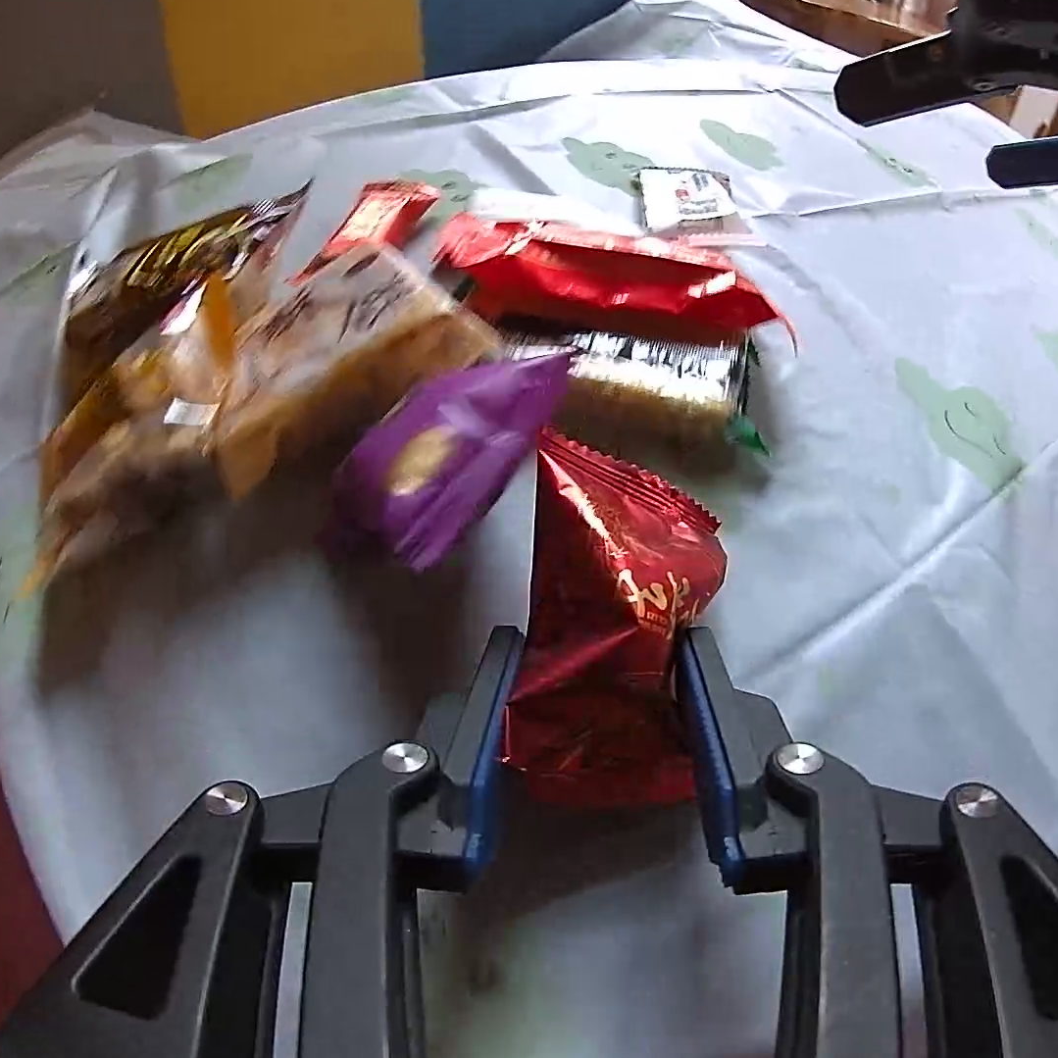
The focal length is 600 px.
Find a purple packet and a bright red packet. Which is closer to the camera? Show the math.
Purple packet: pixel (446, 465), depth ~ 11.9 cm
Bright red packet: pixel (616, 280), depth ~ 17.3 cm
Depths: 11.9 < 17.3
Answer: purple packet
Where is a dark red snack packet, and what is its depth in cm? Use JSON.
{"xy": [626, 552], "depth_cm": 10.9}
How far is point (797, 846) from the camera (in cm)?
6.4
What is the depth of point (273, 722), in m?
0.115
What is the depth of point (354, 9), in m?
0.603
